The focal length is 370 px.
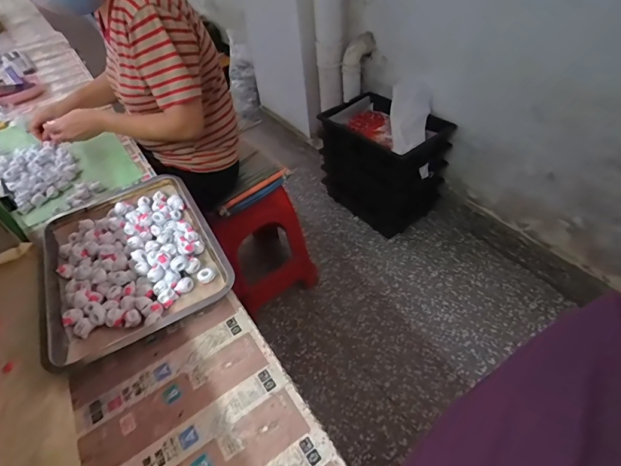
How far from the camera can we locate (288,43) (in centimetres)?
156.2

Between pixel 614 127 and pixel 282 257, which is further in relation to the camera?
pixel 282 257

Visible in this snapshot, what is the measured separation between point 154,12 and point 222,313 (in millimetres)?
537

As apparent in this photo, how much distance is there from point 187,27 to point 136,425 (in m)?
0.663

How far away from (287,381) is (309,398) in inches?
30.50

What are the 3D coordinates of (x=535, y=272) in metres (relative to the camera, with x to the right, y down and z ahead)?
(0.700, 0.123, 1.151)

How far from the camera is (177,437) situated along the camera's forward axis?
1.393ft

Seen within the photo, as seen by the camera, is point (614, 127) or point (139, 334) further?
point (614, 127)

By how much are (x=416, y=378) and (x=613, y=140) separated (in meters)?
0.767

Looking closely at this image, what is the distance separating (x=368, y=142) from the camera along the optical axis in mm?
1170

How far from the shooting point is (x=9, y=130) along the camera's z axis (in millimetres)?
977

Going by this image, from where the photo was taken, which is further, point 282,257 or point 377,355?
point 282,257

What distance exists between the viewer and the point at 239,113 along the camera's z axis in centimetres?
203.3

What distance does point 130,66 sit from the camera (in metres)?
0.723

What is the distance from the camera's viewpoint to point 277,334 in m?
1.303

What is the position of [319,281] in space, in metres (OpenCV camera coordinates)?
(0.033, 0.174, 1.338)

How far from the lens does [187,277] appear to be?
561 millimetres

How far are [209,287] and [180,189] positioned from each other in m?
0.231

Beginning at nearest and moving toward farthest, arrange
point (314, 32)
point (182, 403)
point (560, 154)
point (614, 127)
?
point (182, 403) → point (614, 127) → point (560, 154) → point (314, 32)

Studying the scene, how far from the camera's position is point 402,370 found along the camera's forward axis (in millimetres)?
1093

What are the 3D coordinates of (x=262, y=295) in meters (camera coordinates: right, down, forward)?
(-0.179, 0.236, 1.399)

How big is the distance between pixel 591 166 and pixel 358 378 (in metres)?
0.815

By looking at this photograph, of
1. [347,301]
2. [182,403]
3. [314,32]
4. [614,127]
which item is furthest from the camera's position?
[314,32]
